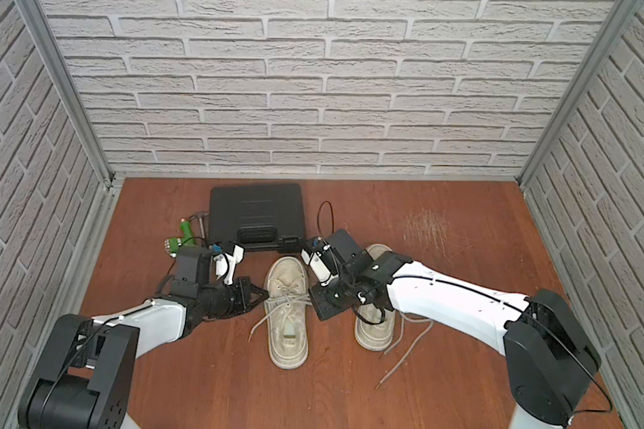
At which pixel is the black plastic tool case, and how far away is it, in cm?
(265, 214), 110.1 cm
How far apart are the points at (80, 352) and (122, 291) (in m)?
0.50
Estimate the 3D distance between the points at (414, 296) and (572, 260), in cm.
70.0
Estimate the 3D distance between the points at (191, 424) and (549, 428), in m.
0.60
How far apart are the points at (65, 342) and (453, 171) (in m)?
1.08
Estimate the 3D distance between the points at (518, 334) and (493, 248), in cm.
66.1
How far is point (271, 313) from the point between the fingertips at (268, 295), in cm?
3.8
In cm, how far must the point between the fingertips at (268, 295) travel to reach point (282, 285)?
5.2
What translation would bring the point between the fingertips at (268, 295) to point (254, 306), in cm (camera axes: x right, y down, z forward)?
-2.5, 1.0, -5.8
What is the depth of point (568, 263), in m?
1.09
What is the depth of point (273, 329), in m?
0.89
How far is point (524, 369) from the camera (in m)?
0.48
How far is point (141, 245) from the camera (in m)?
1.08
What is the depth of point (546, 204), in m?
1.18
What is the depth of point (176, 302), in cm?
68.2
